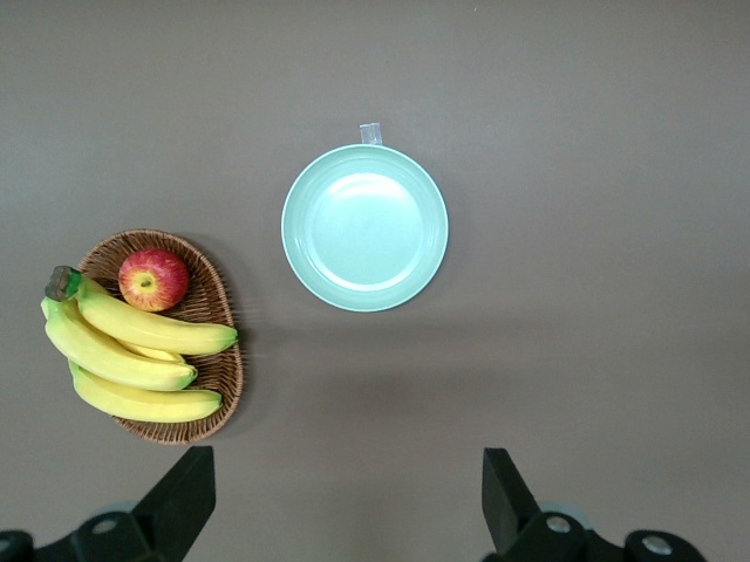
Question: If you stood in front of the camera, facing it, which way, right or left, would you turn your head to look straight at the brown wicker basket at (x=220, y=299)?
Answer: right

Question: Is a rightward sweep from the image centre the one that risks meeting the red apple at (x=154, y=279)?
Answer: no

